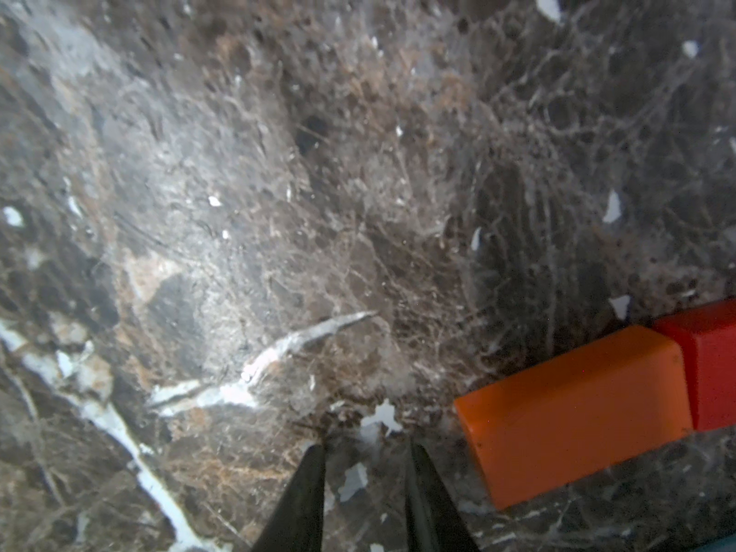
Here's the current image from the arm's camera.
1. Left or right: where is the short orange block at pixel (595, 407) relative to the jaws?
right
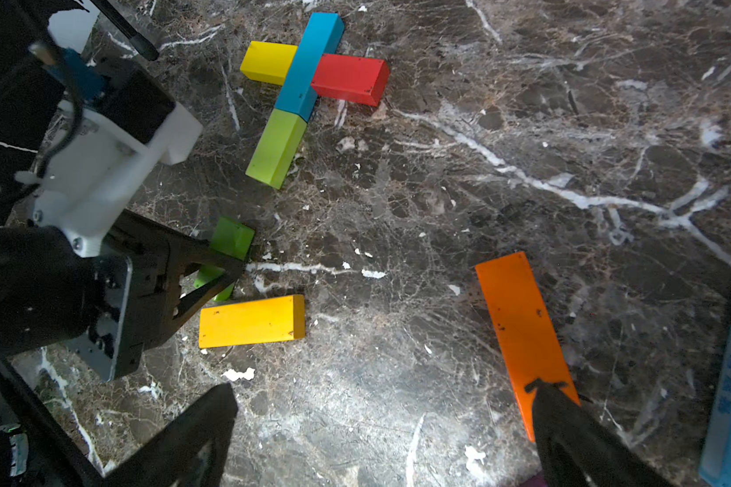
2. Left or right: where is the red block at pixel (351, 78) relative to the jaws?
left
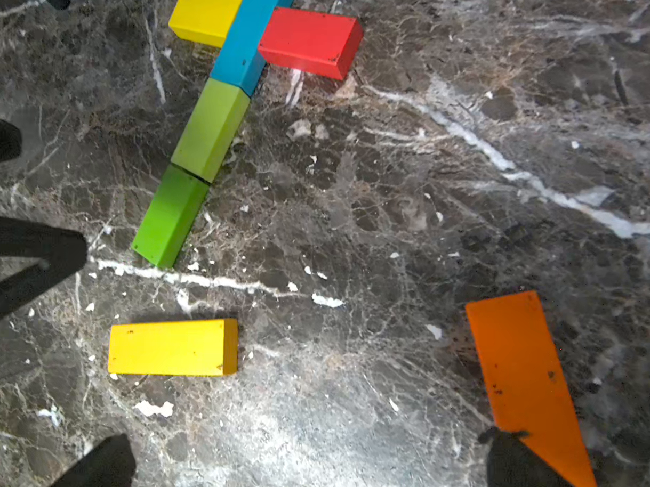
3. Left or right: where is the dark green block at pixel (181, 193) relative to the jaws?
left
